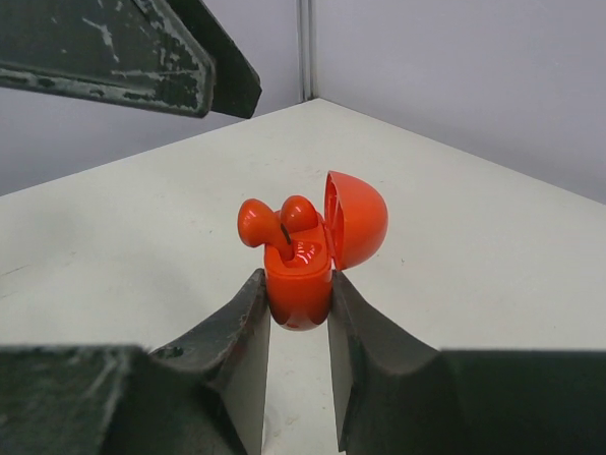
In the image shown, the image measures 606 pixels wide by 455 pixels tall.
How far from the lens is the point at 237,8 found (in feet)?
2.508

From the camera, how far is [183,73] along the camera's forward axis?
0.087 m

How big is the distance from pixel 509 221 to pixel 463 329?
201 mm

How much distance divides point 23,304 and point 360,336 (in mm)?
445

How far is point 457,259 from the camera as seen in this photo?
0.442 metres

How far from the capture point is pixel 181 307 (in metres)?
0.397

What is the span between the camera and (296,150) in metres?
0.682

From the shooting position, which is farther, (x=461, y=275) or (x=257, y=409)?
(x=461, y=275)

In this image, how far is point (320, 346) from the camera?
35.4cm

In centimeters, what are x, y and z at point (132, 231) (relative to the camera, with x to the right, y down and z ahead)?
(-21.8, 0.5, 50.5)

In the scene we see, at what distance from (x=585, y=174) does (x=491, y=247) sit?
21.8 centimetres

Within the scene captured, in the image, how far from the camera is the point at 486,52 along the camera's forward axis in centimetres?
58.7

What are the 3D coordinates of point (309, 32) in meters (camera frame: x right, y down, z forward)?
(0.014, -0.428, 0.868)

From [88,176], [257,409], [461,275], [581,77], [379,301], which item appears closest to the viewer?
[257,409]

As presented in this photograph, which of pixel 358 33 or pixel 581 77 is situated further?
pixel 358 33

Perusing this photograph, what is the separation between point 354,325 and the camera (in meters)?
0.091

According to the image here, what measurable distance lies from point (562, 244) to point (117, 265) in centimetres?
51.6

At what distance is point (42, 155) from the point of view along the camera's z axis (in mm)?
675

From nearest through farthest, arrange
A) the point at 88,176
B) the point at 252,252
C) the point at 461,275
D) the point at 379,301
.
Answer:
1. the point at 379,301
2. the point at 461,275
3. the point at 252,252
4. the point at 88,176

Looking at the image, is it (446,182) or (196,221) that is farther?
(446,182)

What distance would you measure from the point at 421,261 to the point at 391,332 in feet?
1.222

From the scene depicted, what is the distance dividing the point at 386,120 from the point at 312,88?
23.4 cm

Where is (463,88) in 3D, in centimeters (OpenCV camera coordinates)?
(26.0, -22.6, 63.9)
